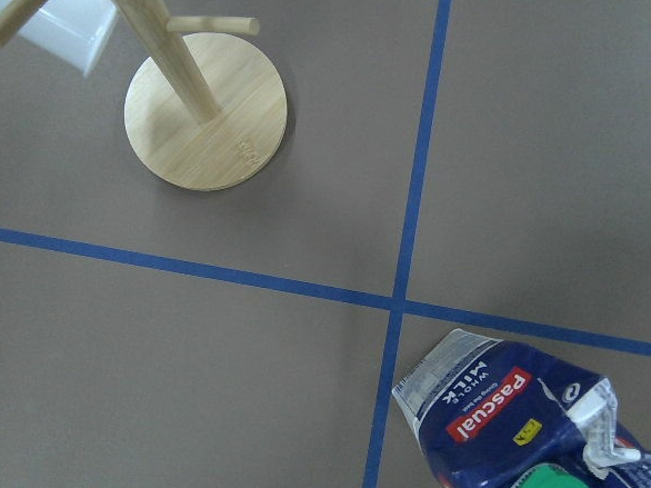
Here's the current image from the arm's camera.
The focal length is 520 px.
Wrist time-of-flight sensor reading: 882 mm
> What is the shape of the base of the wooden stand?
The base of the wooden stand is round.
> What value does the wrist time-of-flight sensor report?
882 mm
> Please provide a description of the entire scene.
A grey surface is crossed by two blue lines that intersect. A light wooden stand with a post and pegs is at the upper left, next to a whitish object that is only partly in view. At the lower right lies a crumpled, dark blue package bearing a red brand label, with something green at the bottom edge of the image.
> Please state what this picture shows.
The picture shows a grey surface divided by blue lines, with a wooden stand that has pegs at the upper left and a dark blue milk package at the lower right.
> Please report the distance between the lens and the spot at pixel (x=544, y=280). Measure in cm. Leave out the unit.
39.6
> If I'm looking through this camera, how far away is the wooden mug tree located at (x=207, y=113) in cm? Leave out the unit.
38.3
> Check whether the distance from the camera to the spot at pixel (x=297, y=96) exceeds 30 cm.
yes
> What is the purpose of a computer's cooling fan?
A cooling fan moves air through the computer to carry heat away from its components.
